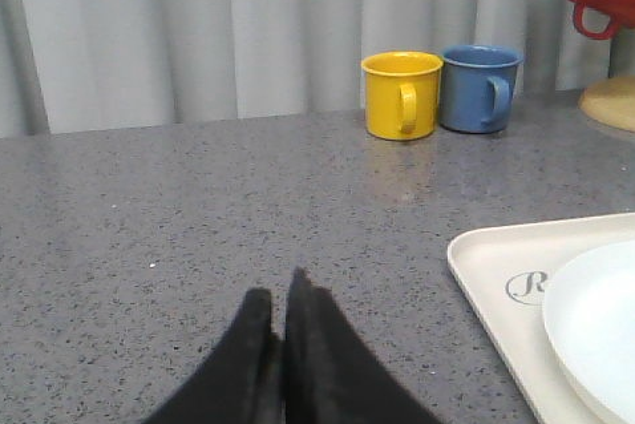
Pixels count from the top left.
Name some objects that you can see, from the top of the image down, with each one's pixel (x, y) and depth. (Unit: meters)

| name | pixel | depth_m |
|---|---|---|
| blue mug | [477, 81] | 0.611 |
| yellow mug | [401, 88] | 0.601 |

